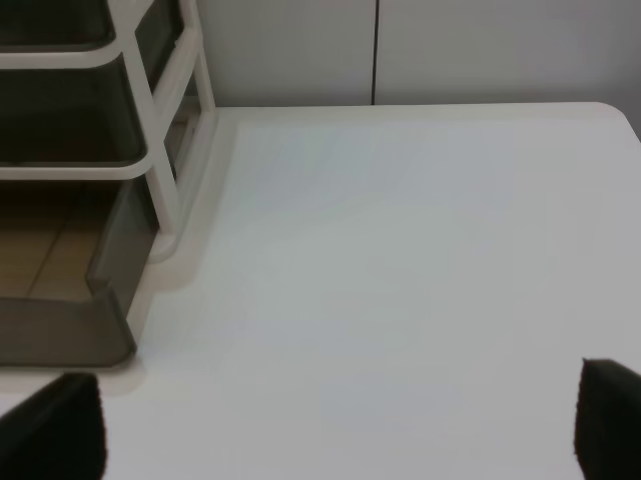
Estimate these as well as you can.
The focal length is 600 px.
Prompt: What's the distance from the claw tips to the drawer at pixel x=45, y=310, in cm? Tell me briefly.
Response: Straight-line range from the fingertips to the drawer at pixel x=45, y=310: 33.8 centimetres.

